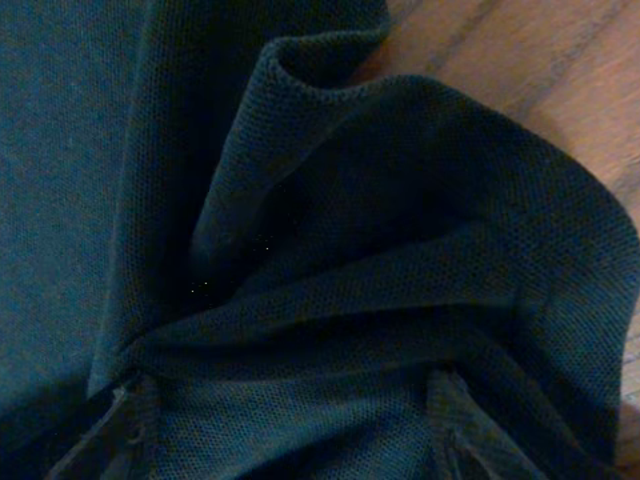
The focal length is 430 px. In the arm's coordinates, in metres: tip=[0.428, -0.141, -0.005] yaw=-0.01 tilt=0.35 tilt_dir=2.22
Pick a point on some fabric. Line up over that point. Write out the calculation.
Fabric: at (210, 219)
Spot straight below the gripper: (289, 397)
Offset right in the picture ≈ -0.017 m
Offset up in the picture ≈ 0.039 m
Picture right, in the arm's axes = (cos(yaw), sin(yaw)) = (cos(-0.01), sin(-0.01)) = (1.000, -0.010)
Picture up, in the arm's axes = (-sin(yaw), cos(yaw)) = (0.010, 1.000)
Move = offset right × picture right + offset up × picture up = -0.017 × (1.000, -0.010) + 0.039 × (0.010, 1.000) = (-0.017, 0.039) m
New position = tip + move = (0.428, -0.141) + (-0.017, 0.039) = (0.411, -0.102) m
Distance to move = √((-0.017)² + 0.039²) = 0.043 m
Lined up before the move (within 0.02 m)? 0.043 ≥ 0.02, so no
